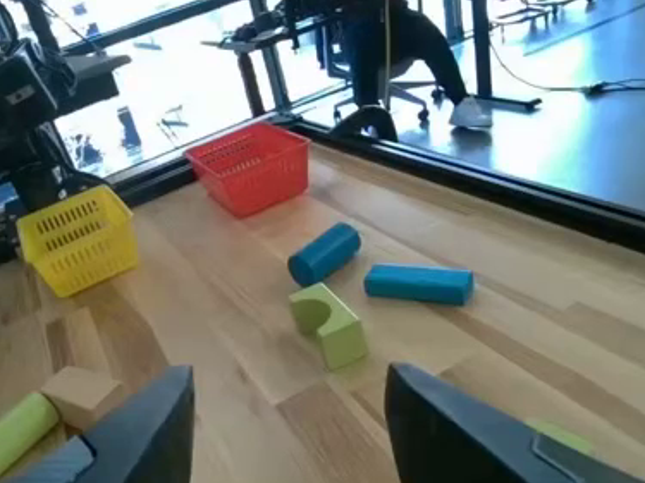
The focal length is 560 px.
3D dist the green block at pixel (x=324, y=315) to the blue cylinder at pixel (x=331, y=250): 9 cm
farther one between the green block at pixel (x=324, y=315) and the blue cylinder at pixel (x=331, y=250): The blue cylinder
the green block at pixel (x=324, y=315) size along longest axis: 6 cm
